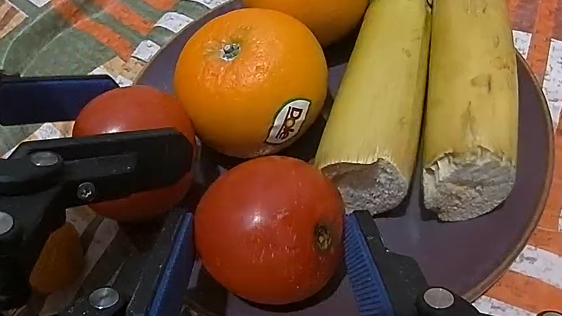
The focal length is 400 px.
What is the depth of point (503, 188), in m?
0.12
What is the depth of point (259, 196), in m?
0.11
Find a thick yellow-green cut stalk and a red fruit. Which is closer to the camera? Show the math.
Thick yellow-green cut stalk: pixel (369, 143), depth: about 12.7 cm
Red fruit: pixel (268, 222), depth: about 10.3 cm
Comparison: 10.3 < 12.7
Closer: red fruit
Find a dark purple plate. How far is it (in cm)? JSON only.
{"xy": [463, 258], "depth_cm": 11.9}
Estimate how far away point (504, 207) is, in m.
0.13
